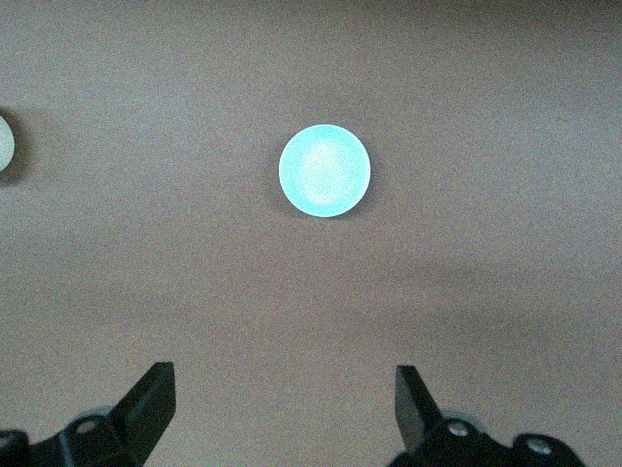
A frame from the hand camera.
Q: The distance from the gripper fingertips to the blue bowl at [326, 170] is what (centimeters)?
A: 39.9 cm
